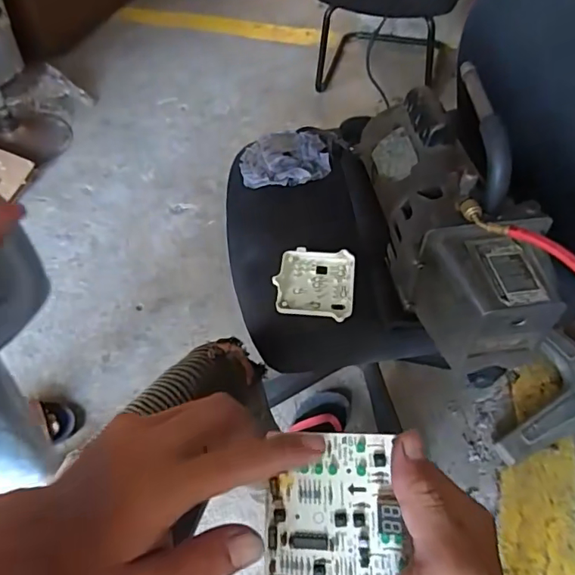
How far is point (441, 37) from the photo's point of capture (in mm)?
2067

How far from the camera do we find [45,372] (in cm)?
117.8

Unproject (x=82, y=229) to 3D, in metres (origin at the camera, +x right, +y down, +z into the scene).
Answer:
(-0.613, -0.175, 1.482)

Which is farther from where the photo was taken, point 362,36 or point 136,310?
point 362,36

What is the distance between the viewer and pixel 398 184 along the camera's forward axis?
678 mm

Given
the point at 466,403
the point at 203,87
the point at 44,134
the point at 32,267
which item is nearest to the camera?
the point at 32,267

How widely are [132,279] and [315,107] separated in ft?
3.399

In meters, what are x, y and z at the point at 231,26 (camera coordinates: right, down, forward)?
(-0.270, -1.273, 2.378)

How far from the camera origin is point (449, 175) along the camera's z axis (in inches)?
22.89

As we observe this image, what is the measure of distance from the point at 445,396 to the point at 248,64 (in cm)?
149.3

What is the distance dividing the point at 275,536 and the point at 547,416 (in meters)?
0.978

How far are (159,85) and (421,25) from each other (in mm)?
1128

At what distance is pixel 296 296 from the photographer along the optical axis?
691 mm

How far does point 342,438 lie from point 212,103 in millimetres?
1879

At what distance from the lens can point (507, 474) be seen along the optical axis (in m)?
1.036

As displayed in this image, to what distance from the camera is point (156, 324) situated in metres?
1.297

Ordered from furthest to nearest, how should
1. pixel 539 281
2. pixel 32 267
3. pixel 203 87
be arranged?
pixel 203 87, pixel 32 267, pixel 539 281

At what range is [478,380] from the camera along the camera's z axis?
1.148 metres

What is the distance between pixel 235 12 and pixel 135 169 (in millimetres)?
1359

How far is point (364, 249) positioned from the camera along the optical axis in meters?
0.717

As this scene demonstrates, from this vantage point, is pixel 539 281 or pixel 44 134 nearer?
pixel 539 281

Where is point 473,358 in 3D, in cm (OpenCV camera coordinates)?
(21.4, 8.2, 58.8)

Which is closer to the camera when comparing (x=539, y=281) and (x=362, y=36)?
(x=539, y=281)
